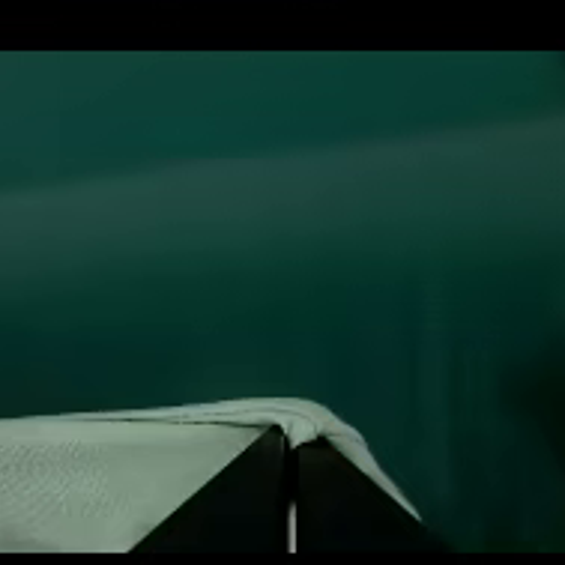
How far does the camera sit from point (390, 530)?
10.9cm

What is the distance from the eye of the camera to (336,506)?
0.390 feet

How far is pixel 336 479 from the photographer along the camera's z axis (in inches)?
5.12

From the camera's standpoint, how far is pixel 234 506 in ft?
0.38

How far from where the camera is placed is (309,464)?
0.461ft

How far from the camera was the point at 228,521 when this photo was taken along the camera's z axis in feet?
0.36

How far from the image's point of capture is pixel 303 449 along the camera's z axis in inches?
5.76

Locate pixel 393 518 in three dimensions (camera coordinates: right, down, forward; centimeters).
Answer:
(1.9, 4.0, 11.3)

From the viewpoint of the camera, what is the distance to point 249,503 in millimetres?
117

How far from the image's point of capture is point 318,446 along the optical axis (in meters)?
0.15
